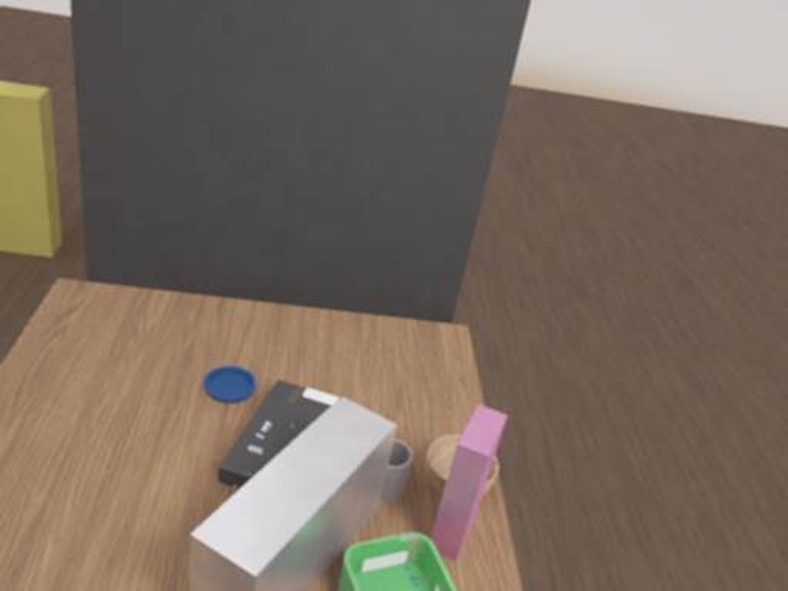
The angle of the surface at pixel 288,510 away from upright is 90°.
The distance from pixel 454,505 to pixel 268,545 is 7 inches.
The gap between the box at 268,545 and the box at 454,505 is 2 inches.
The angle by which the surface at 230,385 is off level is 1°.
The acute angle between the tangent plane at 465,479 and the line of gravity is 0°.
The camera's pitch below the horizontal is 32°.
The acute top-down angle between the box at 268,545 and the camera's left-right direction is 60°.
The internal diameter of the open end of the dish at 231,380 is 2 inches.
